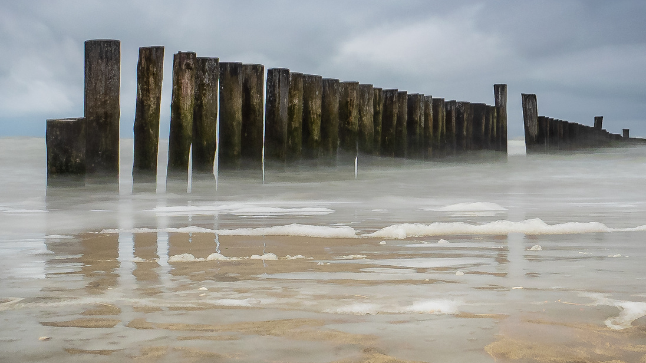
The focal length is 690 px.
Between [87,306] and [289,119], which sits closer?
[87,306]

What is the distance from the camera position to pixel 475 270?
2582 millimetres

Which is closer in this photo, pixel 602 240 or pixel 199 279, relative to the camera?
pixel 199 279

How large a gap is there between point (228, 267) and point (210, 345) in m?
1.13

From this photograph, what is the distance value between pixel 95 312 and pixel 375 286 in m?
0.87

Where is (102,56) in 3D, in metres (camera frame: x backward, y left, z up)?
(-7.62, 2.32, 1.32)

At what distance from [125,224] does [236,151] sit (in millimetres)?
4319

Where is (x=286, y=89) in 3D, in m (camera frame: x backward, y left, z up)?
(-9.42, 0.48, 1.23)

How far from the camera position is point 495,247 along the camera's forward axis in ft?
10.6

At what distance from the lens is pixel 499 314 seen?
6.15 feet

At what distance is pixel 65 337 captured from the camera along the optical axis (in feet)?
5.65

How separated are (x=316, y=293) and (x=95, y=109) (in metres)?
6.10

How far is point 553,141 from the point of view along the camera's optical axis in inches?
800

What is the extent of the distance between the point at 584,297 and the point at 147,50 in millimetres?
6716

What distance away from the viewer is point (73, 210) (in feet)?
18.7

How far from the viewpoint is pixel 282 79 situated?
30.8 ft

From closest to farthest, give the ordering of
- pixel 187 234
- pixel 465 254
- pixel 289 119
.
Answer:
1. pixel 465 254
2. pixel 187 234
3. pixel 289 119

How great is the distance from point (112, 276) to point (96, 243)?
1097 mm

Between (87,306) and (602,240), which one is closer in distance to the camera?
(87,306)

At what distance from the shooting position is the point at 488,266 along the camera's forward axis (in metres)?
2.67

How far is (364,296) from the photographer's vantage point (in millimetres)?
2149

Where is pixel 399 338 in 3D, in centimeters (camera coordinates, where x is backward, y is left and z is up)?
(-166, -19, -38)

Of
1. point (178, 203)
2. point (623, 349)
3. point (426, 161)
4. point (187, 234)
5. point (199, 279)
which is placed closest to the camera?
point (623, 349)
